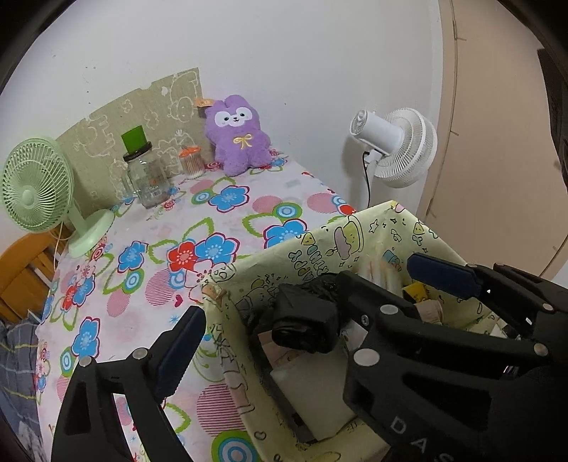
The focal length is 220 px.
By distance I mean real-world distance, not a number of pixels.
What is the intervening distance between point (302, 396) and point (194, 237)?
292 mm

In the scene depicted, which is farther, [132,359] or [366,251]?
[366,251]

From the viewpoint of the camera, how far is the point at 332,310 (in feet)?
0.412

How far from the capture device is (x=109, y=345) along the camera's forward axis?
8.10 inches

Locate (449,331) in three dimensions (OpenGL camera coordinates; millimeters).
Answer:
(52, -27, -52)

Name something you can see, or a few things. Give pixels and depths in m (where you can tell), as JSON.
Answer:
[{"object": "glass jar", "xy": [147, 178]}, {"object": "tabletop", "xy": [249, 213], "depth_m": 0.362}, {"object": "green desk fan", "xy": [36, 185]}, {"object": "white standing fan", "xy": [398, 146], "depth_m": 0.554}, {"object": "purple plush toy", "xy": [240, 137], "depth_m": 0.435}, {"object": "pale yellow storage box", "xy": [320, 245], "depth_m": 0.178}]

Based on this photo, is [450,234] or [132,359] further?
[450,234]

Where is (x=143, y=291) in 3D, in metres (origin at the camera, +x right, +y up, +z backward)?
(-0.209, -0.063, -0.267)

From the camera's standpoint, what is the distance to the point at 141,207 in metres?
0.439

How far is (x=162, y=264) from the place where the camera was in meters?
0.301

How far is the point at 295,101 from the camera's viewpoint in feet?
1.783

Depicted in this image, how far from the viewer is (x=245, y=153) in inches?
17.61

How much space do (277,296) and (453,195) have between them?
116.3 centimetres

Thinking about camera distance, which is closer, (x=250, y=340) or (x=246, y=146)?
(x=250, y=340)

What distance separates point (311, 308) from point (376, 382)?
0.085 metres

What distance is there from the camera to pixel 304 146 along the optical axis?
0.660 metres

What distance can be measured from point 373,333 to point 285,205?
12.59 inches

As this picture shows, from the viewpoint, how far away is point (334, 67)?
499 mm
